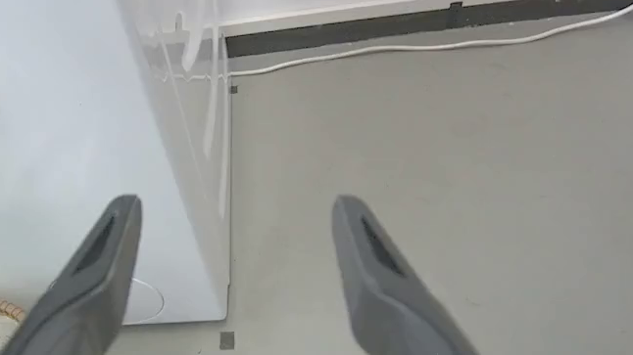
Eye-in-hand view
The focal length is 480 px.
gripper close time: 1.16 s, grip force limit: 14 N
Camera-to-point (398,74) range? 82.6 cm
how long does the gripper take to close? 1.16 s
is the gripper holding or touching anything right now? nothing, it's empty
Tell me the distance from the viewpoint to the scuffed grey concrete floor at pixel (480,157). 70.0 cm
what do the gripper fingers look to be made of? They look like grey plastic or rubber.
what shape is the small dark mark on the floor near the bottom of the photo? roughly square
